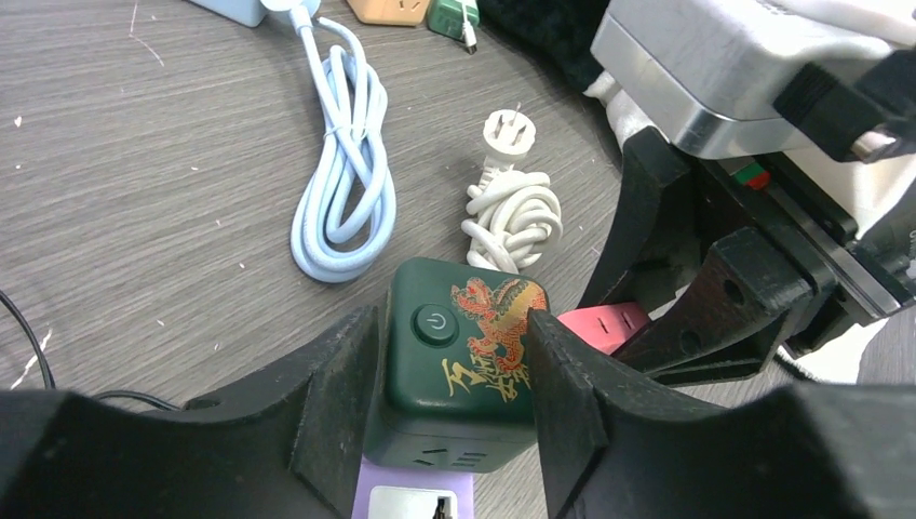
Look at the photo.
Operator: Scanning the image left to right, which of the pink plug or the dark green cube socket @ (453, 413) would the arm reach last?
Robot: The pink plug
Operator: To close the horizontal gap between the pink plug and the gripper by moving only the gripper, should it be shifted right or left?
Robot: Right
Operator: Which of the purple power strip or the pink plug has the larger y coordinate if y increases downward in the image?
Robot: The purple power strip
